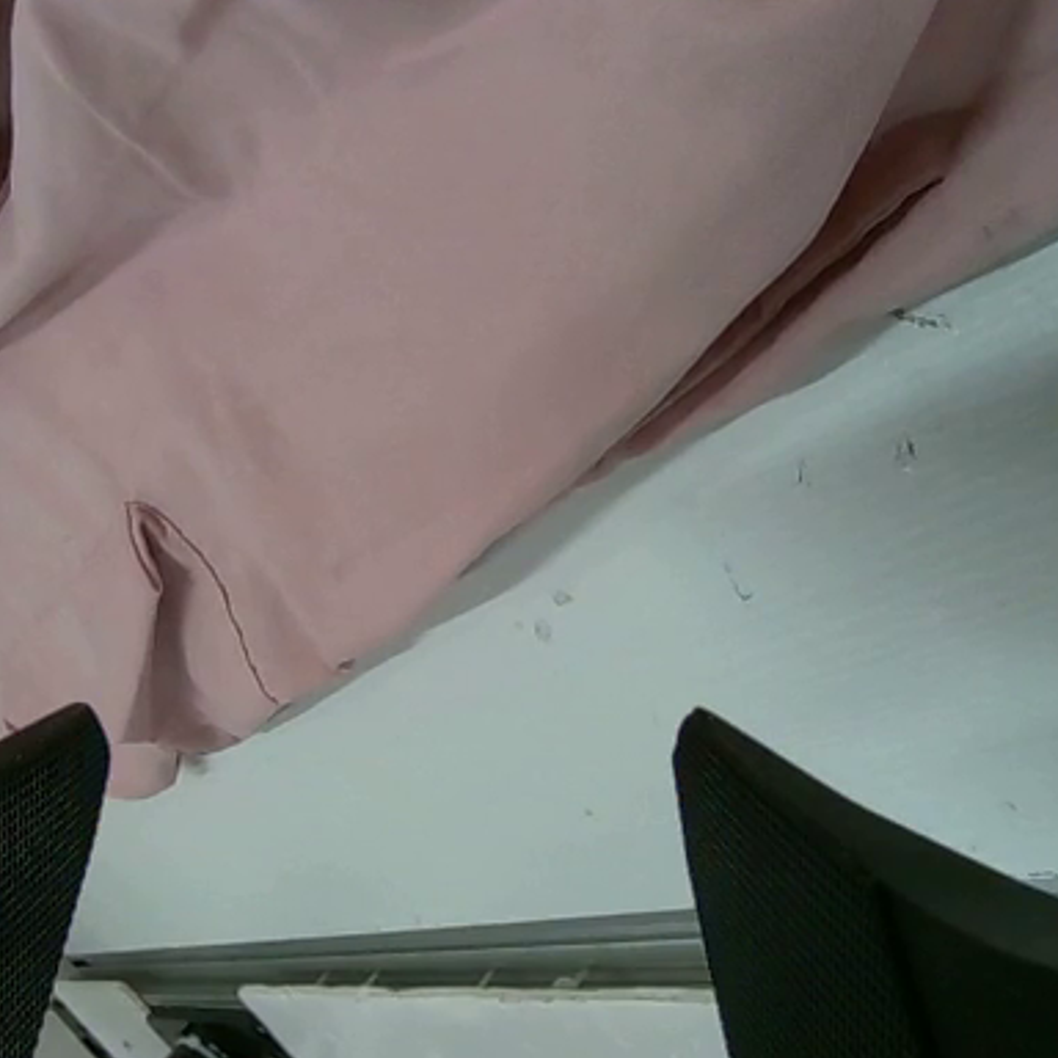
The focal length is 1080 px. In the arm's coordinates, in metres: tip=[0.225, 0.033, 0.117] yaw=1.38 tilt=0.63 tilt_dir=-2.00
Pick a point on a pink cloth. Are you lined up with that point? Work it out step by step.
Pink cloth: pixel (208, 271)
Where the gripper would land if lowered vertically: (677, 425)
Offset right in the picture ≈ -0.132 m
Offset up in the picture ≈ -0.009 m (measured in the arm's xy plane; from this camera angle, the point appears above the landing spot)
Picture right, in the arm's axes = (cos(yaw), sin(yaw)) = (cos(1.38), sin(1.38)) = (0.190, 0.982)
Picture up, in the arm's axes = (-sin(yaw), cos(yaw)) = (-0.982, 0.190)
Move = offset right · picture right + offset up · picture up = -0.132 · (0.190, 0.982) + (-0.009) · (-0.982, 0.190) = (-0.016, -0.131) m
Target = tip + move = (0.225, 0.033) + (-0.016, -0.131) = (0.209, -0.098) m
Length of the move = √((-0.016)² + (-0.131)²) = 0.132 m
Lined up (within 0.02 m)? 0.132 ≥ 0.02, so no
